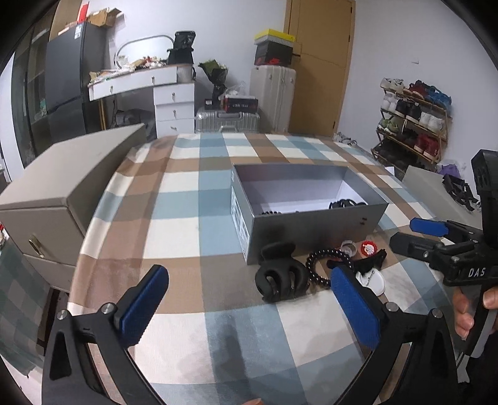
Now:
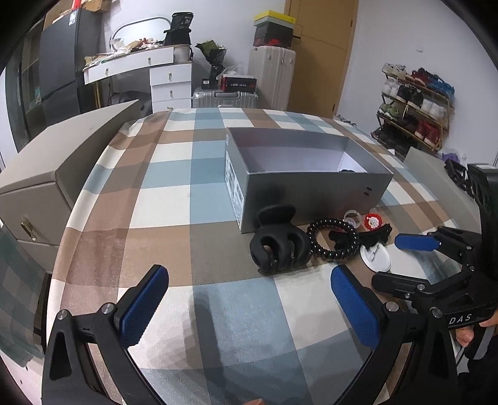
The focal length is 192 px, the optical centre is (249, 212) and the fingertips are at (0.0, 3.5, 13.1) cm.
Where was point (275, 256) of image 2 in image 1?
[278, 287]
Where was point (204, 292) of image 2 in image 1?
[214, 318]
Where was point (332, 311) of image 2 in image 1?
[328, 332]
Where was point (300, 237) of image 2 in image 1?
[299, 269]
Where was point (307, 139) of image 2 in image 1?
[308, 172]
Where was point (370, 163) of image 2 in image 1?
[368, 192]
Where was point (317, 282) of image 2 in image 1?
[315, 307]
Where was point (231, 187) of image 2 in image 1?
[237, 222]
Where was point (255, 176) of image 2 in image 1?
[260, 218]
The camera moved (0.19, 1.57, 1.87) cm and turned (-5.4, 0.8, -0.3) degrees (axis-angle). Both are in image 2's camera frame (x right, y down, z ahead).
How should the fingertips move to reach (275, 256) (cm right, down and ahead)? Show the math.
Match in image 1: (278, 287)
Lens distortion: too large to triangulate
Depth ≈ 14.0 cm
Right of the camera = (x - centre x) * depth / focal length = (275 - 249) * 14.0 / 192 = 1.9 cm
Down from the camera = (y - centre y) * depth / focal length = (256 - 212) * 14.0 / 192 = 3.2 cm
Offset = (right, down, depth) - fingertips = (1.9, 3.2, 14.0) - (0.0, 3.5, 13.1) = (1.9, -0.3, 0.9) cm
Between the fingers? maybe
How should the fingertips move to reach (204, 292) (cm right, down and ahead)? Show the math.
Match in image 1: (214, 318)
Lens distortion: too large to triangulate
Depth ≈ 13.2 cm
Right of the camera ≈ -3.4 cm
Down from the camera ≈ 5.9 cm
Offset = (right, down, depth) - fingertips = (-3.4, 5.9, 13.2) - (0.0, 3.5, 13.1) = (-3.4, 2.4, 0.1) cm
Between the fingers? no
